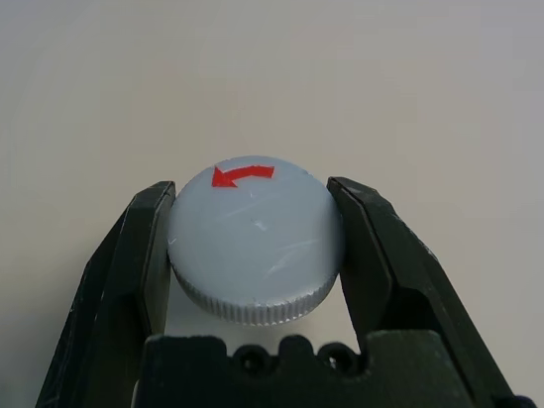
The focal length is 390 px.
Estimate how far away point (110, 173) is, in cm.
19.9
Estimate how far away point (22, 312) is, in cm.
15.2
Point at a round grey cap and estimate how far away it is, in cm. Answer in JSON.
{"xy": [257, 245], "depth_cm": 10.0}
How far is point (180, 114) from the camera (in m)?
0.221
